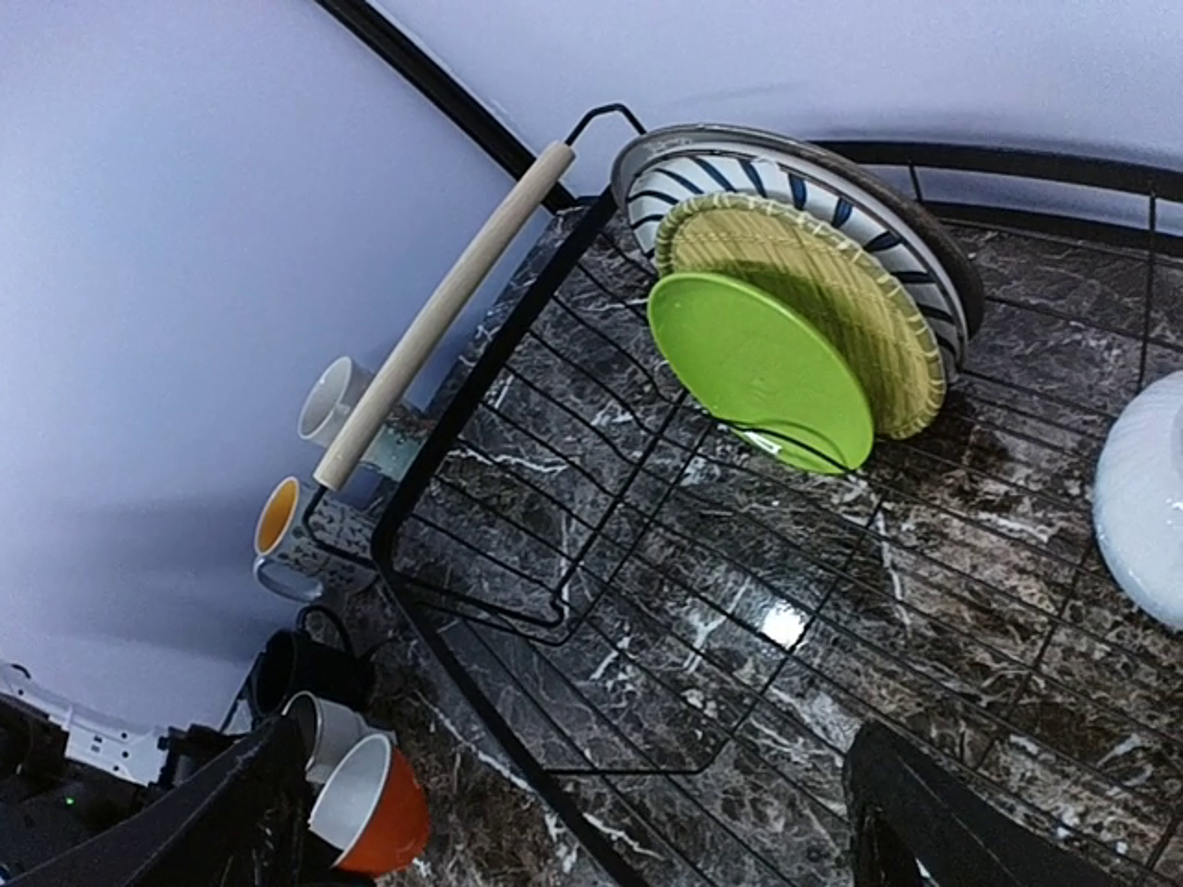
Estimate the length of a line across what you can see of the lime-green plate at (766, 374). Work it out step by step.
True size ~ 14.3 cm
Opposite edges: (653, 291), (871, 448)
Size in the image = sqrt((871 - 653)**2 + (448 - 291)**2) = 269 px
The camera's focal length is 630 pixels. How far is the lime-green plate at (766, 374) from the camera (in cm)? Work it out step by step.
Depth = focal length * true size / size in the image = 630 * 14.3 / 269 = 33.5 cm
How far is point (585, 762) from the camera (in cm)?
37.5
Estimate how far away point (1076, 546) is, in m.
0.245
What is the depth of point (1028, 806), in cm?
20.5
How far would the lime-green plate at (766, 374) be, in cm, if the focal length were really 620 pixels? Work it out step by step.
Depth = focal length * true size / size in the image = 620 * 14.3 / 269 = 33.0 cm
